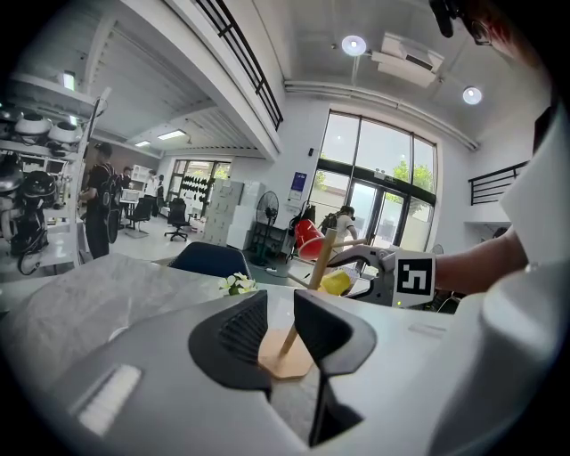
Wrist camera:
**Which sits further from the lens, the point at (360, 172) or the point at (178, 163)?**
point at (178, 163)

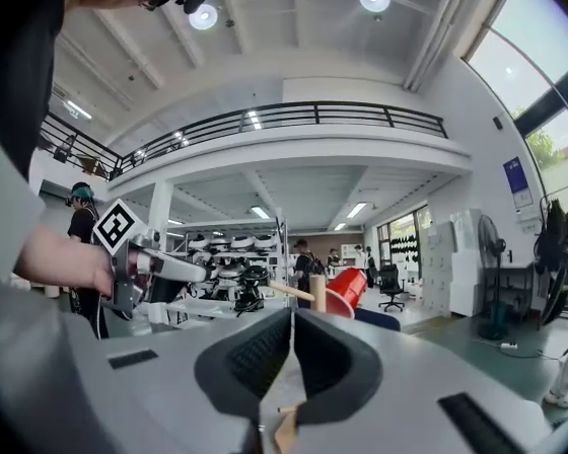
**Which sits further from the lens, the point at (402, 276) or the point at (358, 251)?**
point at (358, 251)

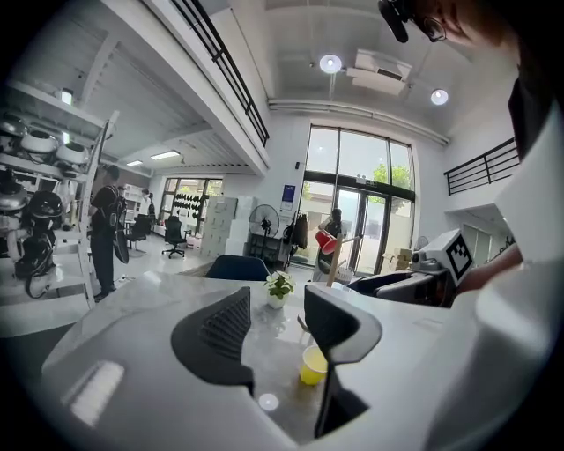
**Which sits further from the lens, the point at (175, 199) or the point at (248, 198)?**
point at (175, 199)

